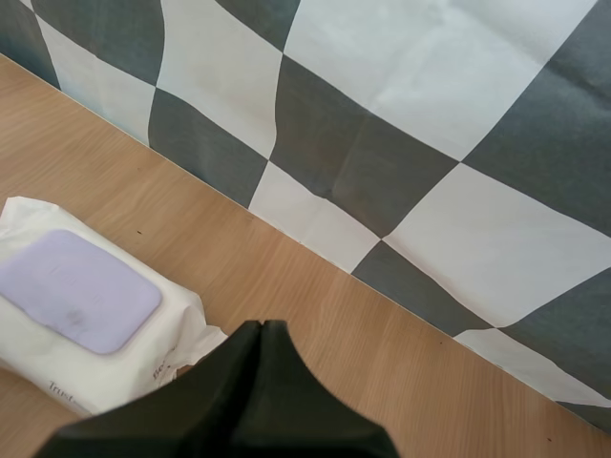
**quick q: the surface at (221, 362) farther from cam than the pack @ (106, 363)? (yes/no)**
no

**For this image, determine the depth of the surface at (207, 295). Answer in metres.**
approx. 0.401 metres

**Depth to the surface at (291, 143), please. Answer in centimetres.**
approx. 37.5 centimetres

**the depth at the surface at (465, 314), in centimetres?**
approx. 42.9 centimetres

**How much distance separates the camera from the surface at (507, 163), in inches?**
approx. 10.5 inches

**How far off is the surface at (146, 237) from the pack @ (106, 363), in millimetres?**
approx. 173 millimetres

